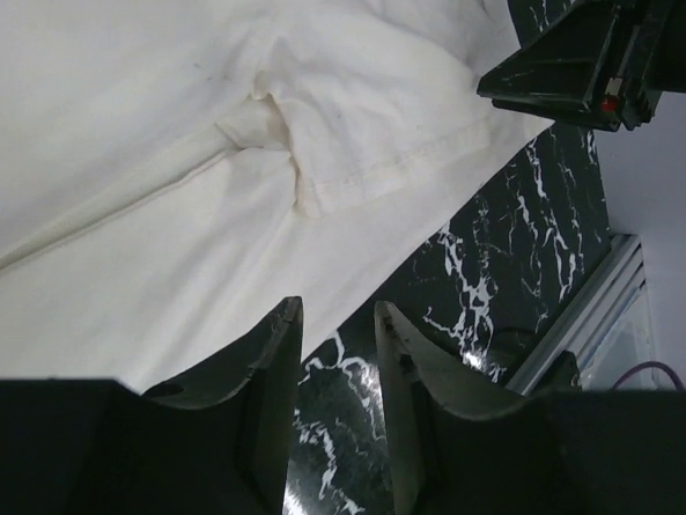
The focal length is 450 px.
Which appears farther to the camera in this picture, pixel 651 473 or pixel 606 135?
pixel 606 135

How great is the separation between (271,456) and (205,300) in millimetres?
149

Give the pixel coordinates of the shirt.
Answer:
(146, 148)

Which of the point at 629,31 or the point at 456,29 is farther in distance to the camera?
the point at 456,29

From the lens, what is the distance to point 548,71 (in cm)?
28.6

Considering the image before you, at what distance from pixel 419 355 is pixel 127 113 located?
7.13 inches

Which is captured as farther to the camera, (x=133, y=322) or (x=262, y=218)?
(x=262, y=218)

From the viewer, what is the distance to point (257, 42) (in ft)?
0.773

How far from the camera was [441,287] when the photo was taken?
36.5 cm

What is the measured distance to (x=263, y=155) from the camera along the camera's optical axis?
246mm

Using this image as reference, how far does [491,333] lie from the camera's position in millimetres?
414

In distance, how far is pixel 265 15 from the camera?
0.236 metres

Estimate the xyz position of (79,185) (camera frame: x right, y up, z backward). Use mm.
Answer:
(-117, 32, -199)

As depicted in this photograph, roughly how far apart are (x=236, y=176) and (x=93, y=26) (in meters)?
0.090

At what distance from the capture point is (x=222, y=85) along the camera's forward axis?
22.9 cm

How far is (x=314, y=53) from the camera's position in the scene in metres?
0.256

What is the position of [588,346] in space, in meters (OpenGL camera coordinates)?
(0.294, -0.107, -0.536)

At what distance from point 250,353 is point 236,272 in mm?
156
